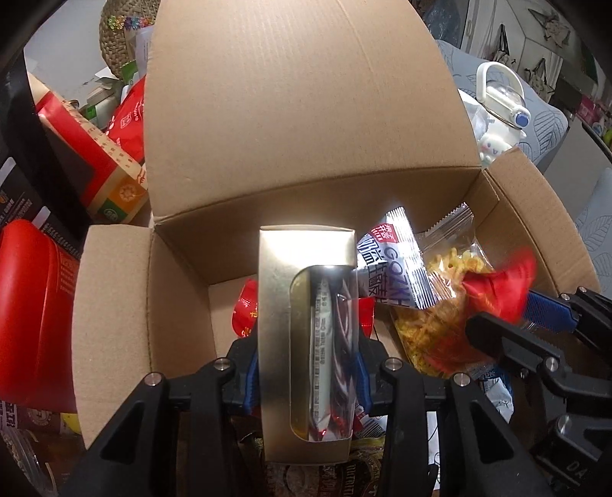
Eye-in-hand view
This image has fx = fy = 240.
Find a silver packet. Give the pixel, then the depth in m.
(398, 264), 0.130 metres
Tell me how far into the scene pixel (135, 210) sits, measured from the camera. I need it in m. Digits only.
0.129
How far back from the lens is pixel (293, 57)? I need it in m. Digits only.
0.102
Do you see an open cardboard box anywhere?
yep
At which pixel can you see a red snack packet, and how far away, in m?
(501, 287), 0.082 metres
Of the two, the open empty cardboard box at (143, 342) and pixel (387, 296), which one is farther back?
not in the image
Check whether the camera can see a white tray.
nope
